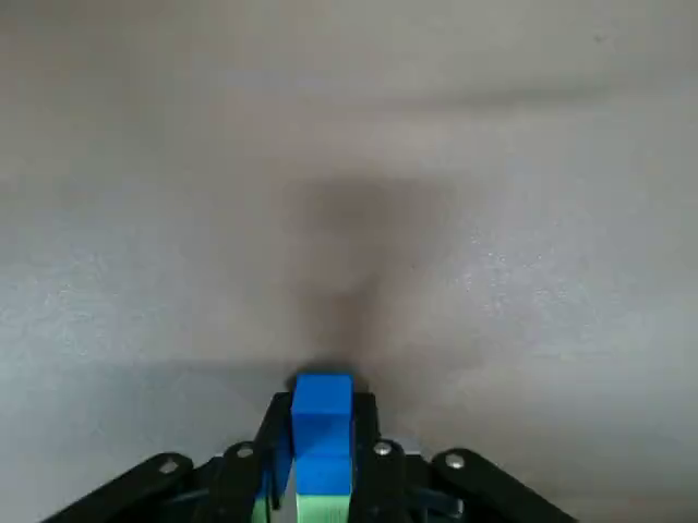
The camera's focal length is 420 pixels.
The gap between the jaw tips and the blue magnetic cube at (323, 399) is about 0.8 in.
